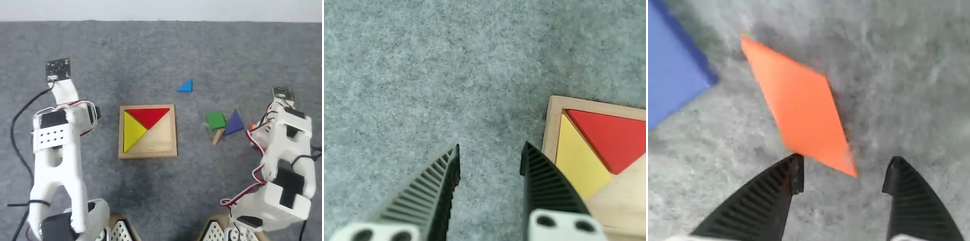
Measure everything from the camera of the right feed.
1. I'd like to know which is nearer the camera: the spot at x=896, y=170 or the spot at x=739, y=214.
the spot at x=739, y=214
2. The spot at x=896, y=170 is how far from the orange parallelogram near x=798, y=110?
5.0 cm
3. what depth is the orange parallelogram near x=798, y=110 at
11.7 cm
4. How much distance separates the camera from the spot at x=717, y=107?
12.3 cm
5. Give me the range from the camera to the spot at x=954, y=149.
12.4 cm
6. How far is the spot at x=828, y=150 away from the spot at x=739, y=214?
5.2 cm
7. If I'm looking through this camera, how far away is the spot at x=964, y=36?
10.3 cm
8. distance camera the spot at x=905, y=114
11.8 cm
